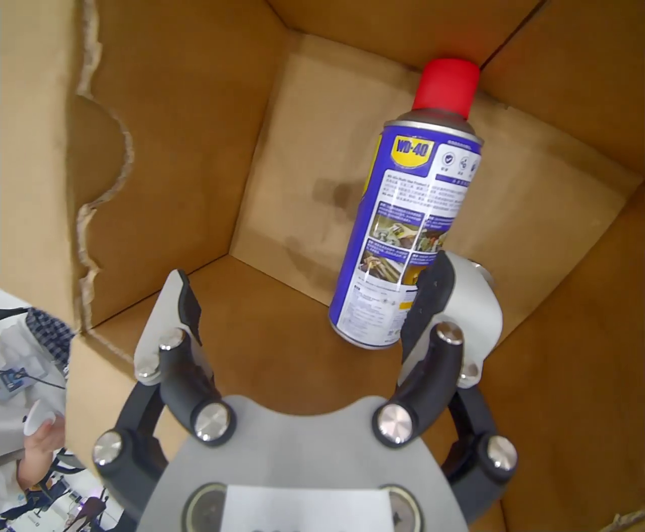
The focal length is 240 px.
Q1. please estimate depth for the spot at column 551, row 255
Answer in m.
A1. The spot at column 551, row 255 sits about 0.18 metres away.

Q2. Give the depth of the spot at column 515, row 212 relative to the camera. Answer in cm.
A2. The spot at column 515, row 212 sits about 18 centimetres away.

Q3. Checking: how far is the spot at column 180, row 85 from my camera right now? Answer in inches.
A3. Its depth is about 5 inches.

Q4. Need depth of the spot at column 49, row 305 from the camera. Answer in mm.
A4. Close to 133 millimetres.

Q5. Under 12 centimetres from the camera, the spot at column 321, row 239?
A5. Nope

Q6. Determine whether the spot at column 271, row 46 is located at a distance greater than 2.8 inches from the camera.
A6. Yep

